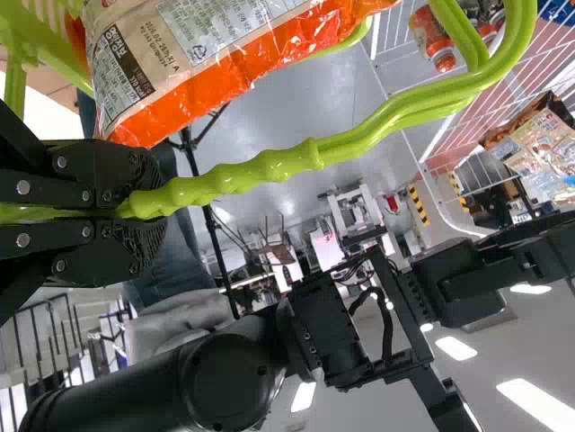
camera to the green basket handle seen at (x=269, y=166) distance pls approximately 15.3 centimetres
camera to the spot at pixel (x=222, y=86) distance pls approximately 19.8 centimetres
camera to the spot at pixel (x=202, y=72) distance pls approximately 19.0 centimetres
